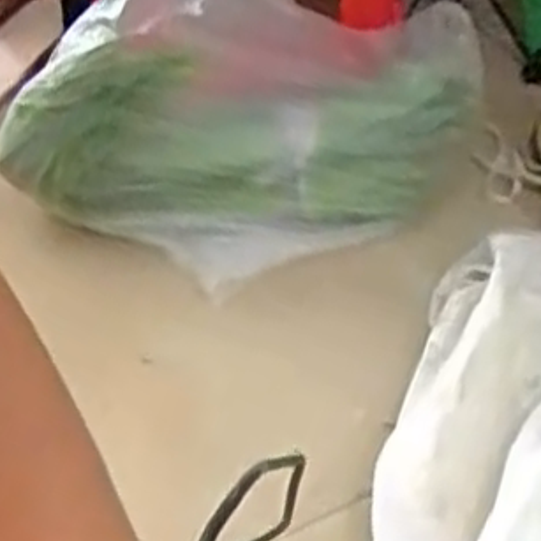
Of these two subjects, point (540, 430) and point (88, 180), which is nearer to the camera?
point (540, 430)

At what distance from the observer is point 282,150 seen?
942 millimetres

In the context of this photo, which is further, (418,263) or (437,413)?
(418,263)

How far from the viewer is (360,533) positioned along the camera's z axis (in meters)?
0.78

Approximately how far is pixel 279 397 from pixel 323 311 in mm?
82

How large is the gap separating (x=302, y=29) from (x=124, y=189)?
20.3cm

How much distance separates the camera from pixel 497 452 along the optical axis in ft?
2.41

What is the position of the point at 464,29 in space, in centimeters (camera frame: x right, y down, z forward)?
(16.8, -21.0, 96.4)

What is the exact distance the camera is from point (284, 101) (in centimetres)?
91.7

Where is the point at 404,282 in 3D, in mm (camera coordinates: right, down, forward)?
(111, 10, 923)

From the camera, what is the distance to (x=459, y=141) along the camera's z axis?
952 millimetres

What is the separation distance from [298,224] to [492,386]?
0.27 metres

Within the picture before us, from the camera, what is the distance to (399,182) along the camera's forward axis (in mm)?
966

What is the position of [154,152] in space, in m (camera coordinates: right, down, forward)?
(-0.098, -0.100, 0.920)

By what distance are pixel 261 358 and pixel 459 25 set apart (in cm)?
33.6

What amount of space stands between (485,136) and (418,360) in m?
0.26

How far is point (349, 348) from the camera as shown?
903 mm

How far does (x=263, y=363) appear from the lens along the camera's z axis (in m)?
0.93

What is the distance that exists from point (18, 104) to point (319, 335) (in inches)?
12.67

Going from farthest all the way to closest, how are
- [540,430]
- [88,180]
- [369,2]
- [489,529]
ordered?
[369,2] → [88,180] → [540,430] → [489,529]

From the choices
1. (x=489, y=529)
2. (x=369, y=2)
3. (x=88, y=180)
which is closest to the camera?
(x=489, y=529)

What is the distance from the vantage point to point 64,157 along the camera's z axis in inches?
36.01

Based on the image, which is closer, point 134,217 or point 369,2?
point 134,217
